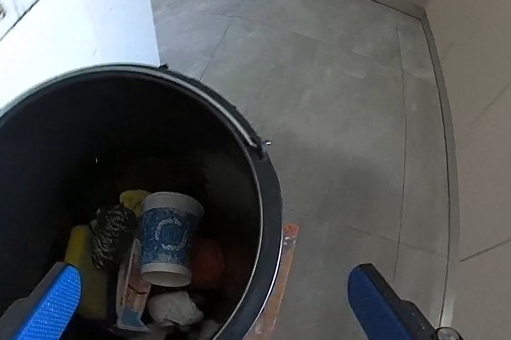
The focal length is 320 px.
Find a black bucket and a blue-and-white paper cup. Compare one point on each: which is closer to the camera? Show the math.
Black bucket: pixel (98, 132), depth ≈ 28.4 cm
Blue-and-white paper cup: pixel (170, 217), depth ≈ 33.4 cm
Compare the depths: 28.4 < 33.4
Closer to the camera: black bucket
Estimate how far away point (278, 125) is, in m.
1.013
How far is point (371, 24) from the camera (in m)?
1.286
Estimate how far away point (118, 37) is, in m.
0.600
